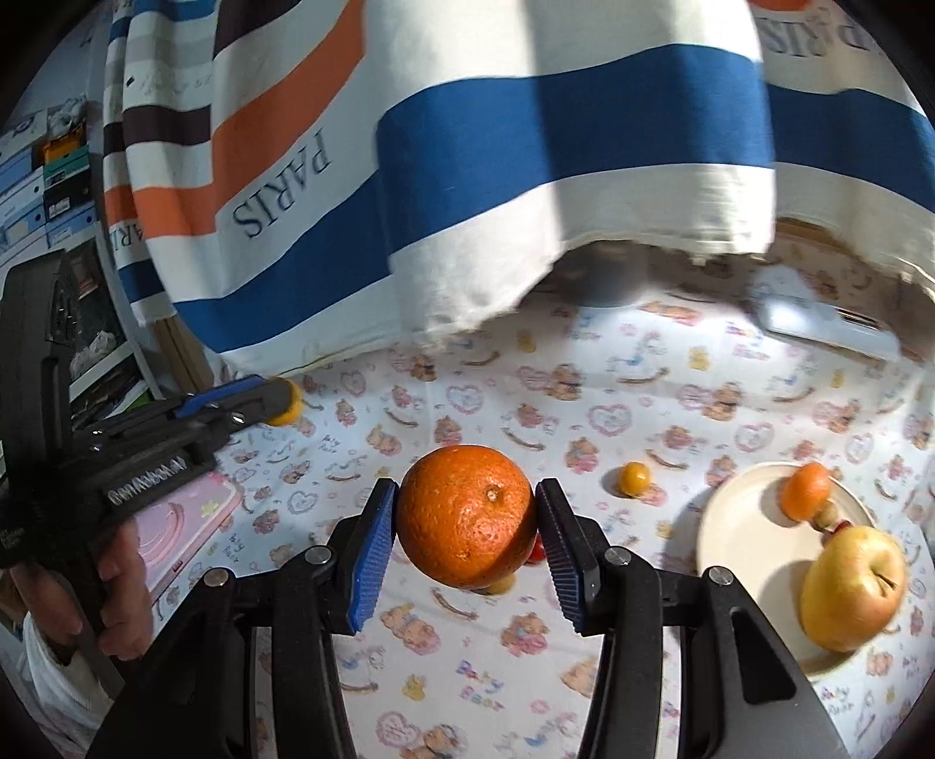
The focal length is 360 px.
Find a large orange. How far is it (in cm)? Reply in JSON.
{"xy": [466, 509], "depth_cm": 10.0}
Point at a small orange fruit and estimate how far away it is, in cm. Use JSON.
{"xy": [634, 478], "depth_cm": 26.2}
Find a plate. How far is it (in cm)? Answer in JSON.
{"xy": [745, 533], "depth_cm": 20.3}
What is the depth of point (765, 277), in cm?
23.0
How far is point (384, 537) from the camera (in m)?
0.097
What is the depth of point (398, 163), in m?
0.131
